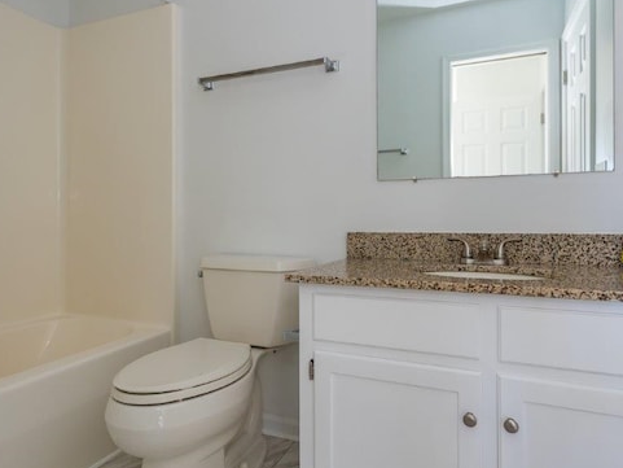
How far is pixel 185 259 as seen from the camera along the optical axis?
6.67 feet

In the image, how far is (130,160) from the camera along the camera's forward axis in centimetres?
209

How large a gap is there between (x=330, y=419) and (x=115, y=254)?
1466mm

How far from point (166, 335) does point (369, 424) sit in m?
1.17

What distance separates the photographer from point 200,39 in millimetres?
1961

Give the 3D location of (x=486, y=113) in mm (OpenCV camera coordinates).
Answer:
(627, -433, 1510)

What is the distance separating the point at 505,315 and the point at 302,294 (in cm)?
52

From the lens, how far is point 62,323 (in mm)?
2149

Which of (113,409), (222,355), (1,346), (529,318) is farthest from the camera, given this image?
(1,346)

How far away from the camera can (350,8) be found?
1659 millimetres

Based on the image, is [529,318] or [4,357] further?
[4,357]

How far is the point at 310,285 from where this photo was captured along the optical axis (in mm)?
1176

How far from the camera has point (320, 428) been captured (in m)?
1.18

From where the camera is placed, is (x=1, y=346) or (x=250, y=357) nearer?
(x=250, y=357)

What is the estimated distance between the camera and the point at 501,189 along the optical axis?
1.47m

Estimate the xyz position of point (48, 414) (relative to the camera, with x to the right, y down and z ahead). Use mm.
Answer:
(-882, 603, 1446)

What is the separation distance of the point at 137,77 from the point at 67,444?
1.60m

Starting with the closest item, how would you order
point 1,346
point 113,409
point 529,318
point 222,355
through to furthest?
point 529,318
point 113,409
point 222,355
point 1,346

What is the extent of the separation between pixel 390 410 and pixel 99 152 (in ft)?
6.18

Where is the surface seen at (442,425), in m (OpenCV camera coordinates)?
(0.32, 0.46, 1.04)

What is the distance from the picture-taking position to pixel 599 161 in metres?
1.36

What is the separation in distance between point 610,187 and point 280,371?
141cm

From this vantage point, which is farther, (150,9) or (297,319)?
(150,9)
